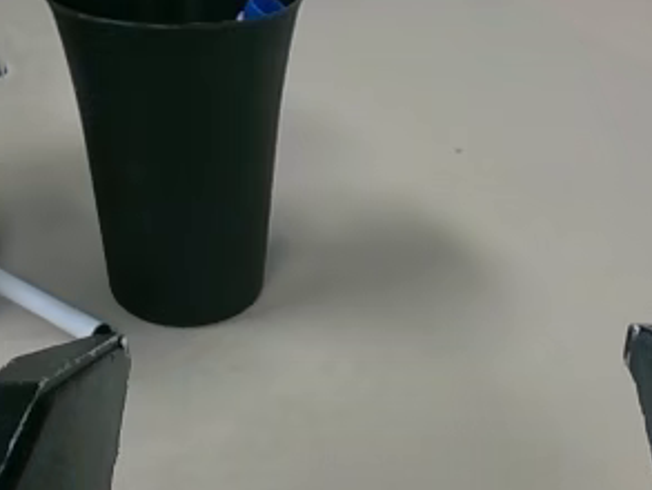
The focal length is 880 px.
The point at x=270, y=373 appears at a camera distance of 28 cm.
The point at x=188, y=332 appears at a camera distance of 29 cm.
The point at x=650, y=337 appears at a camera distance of 10 cm.
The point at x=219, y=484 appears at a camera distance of 23 cm.
